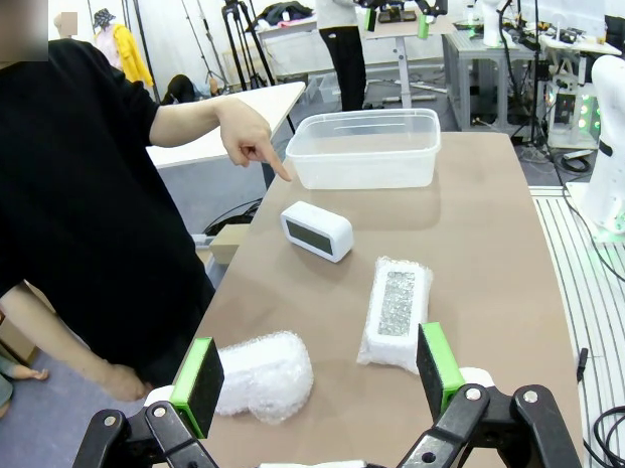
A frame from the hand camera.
In terms of distance to the camera, which is greater: the surface at (x=541, y=450) or the surface at (x=26, y=67)? Answer in a sentence.
From the camera's viewpoint, the farther of the surface at (x=541, y=450) and the surface at (x=26, y=67) is the surface at (x=26, y=67).

For this image, determine the depth of the surface at (x=382, y=368). (in centimeters) Answer in a sentence.
Relative to the camera, the surface at (x=382, y=368) sits at a depth of 47.5cm.

depth from camera for the surface at (x=425, y=410)
(in centimeters) Tell me briefly.
The surface at (x=425, y=410) sits 41.5cm from the camera.

